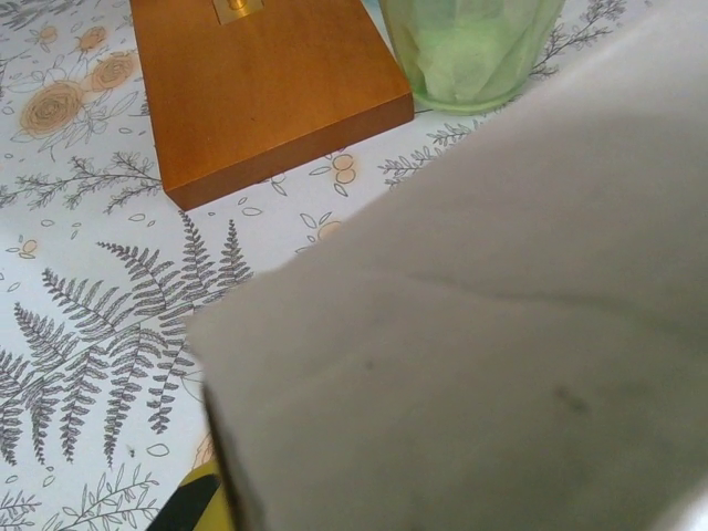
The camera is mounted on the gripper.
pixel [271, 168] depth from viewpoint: 8.0 inches.
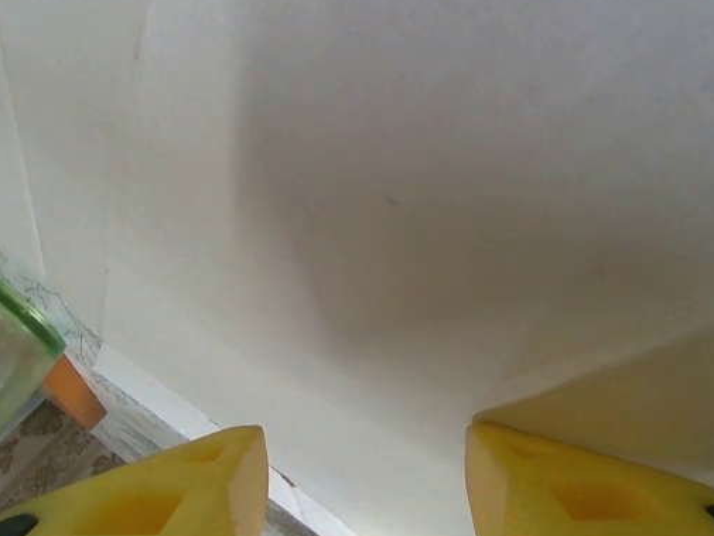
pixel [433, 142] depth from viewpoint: 2.1 inches.
